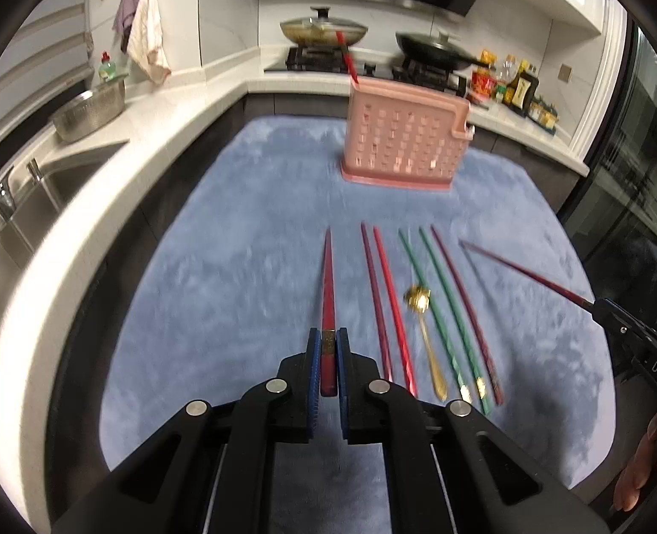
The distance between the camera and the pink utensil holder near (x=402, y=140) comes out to 319 mm.
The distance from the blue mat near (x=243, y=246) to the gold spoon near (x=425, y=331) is 221 mm.
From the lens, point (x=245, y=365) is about 213 mm away.
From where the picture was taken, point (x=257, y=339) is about 229 mm away.
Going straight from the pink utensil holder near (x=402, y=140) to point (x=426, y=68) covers 761 mm.
